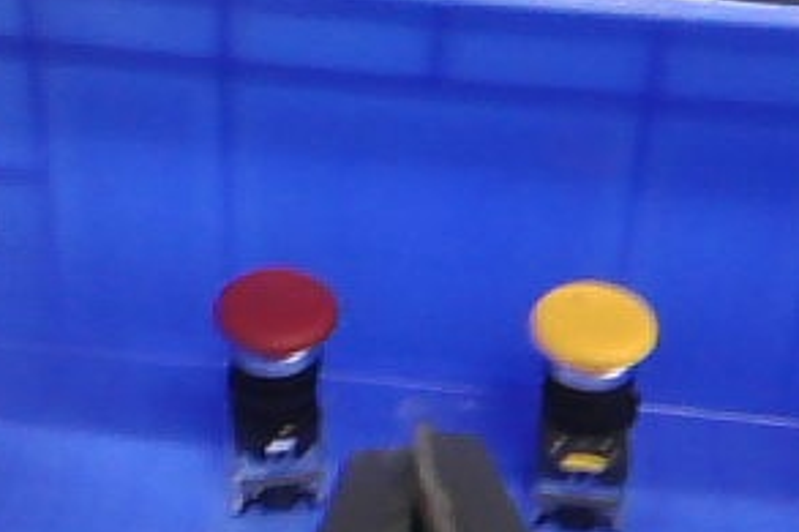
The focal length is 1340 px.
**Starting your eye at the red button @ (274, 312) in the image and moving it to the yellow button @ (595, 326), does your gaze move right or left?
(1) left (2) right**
2

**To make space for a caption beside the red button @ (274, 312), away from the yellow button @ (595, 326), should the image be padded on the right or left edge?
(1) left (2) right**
1

